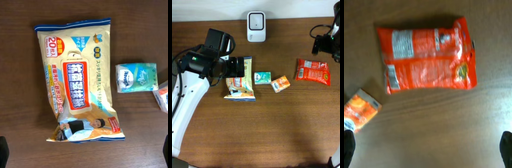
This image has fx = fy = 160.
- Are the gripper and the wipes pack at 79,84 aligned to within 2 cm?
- No.
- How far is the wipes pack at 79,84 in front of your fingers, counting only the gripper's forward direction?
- 18.6 cm.
